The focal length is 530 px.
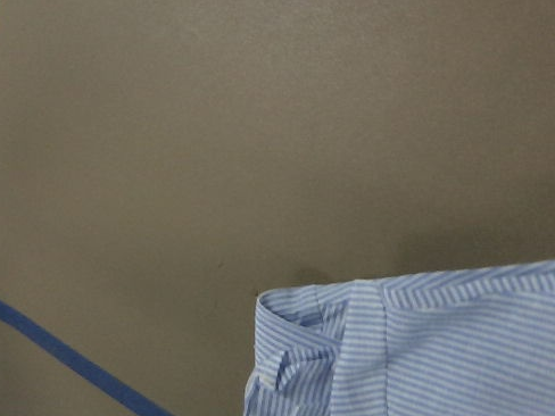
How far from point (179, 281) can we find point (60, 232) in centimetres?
8.0

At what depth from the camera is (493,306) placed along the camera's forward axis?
178 millimetres

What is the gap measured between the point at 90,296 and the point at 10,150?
0.100 metres

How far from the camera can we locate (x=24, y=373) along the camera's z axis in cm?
28.6

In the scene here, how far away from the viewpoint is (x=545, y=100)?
17.5 centimetres

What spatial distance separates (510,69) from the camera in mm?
180

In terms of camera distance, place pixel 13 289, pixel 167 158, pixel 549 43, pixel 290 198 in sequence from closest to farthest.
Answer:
1. pixel 549 43
2. pixel 290 198
3. pixel 167 158
4. pixel 13 289

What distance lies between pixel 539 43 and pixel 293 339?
0.442 feet

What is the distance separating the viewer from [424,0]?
0.193 m

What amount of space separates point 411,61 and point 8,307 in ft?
0.813

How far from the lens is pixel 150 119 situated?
0.252 meters

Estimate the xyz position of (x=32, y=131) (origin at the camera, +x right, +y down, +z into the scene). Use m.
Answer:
(-0.136, -0.043, 0.288)

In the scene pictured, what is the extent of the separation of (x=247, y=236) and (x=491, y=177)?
9.9 cm

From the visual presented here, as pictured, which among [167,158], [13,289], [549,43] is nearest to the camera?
[549,43]

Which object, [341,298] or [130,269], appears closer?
[341,298]

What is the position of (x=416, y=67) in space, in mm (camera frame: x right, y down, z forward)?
(51, -52, 194)

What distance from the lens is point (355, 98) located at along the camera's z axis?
0.669 ft

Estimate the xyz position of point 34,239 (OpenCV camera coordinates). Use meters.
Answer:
(-0.133, 0.017, 0.285)

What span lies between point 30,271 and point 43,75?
0.353 feet

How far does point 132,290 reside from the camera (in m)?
0.253

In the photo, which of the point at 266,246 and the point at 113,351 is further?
the point at 113,351

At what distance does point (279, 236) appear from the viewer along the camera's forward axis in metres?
0.219

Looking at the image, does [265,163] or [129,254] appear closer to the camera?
[265,163]
